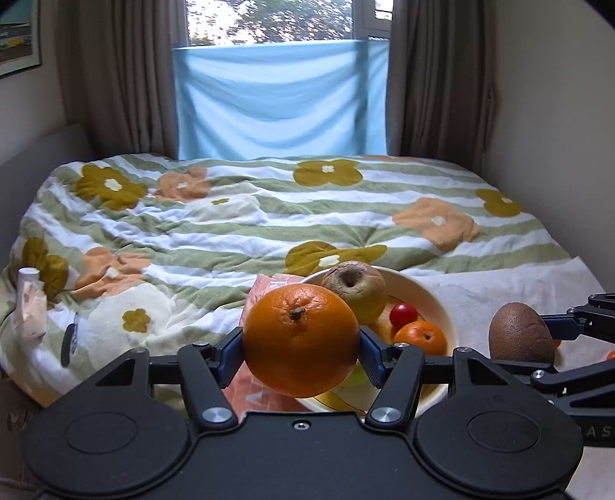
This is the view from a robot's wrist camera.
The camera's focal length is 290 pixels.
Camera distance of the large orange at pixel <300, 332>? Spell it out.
five inches
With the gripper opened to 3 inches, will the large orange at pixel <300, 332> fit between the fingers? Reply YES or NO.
YES
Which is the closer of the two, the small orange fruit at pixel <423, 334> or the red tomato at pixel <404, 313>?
the small orange fruit
